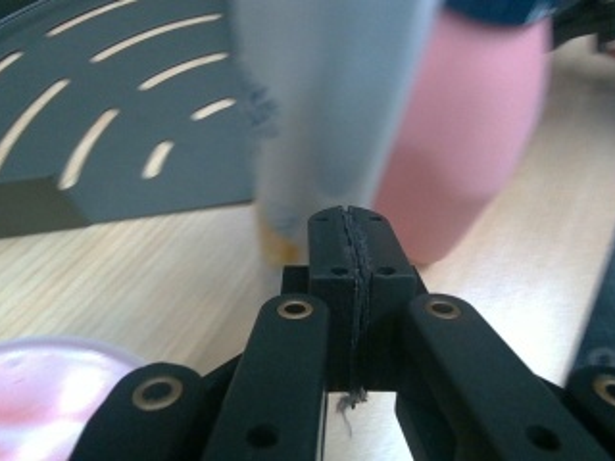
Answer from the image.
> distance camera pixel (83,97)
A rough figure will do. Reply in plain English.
Its depth is about 24 cm.
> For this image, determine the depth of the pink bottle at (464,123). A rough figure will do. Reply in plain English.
12 cm.
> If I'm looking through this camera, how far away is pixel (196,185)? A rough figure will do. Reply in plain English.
Looks like 21 cm.
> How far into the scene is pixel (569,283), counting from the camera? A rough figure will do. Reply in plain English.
About 20 cm from the camera.
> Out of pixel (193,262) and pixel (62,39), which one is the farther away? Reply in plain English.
The more distant is pixel (62,39).
